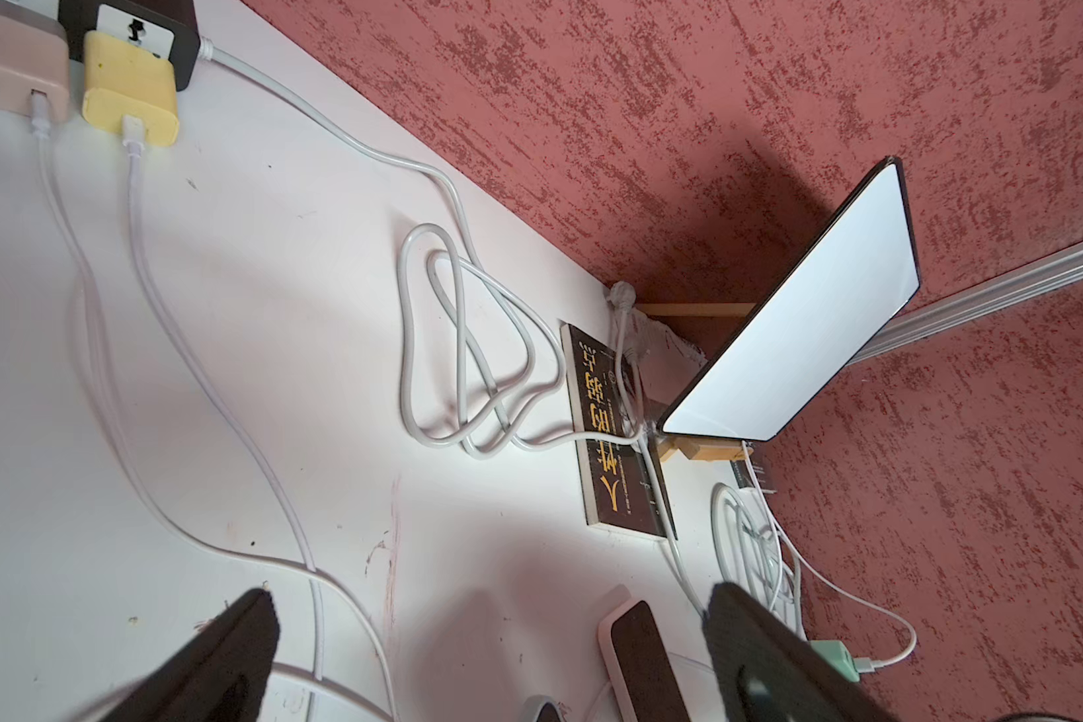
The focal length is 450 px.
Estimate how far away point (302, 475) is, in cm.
25.2
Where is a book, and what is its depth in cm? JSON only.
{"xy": [617, 487], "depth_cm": 44.2}
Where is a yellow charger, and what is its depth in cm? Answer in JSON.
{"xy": [128, 77], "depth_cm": 24.7}
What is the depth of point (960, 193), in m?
0.533
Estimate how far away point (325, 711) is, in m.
0.215
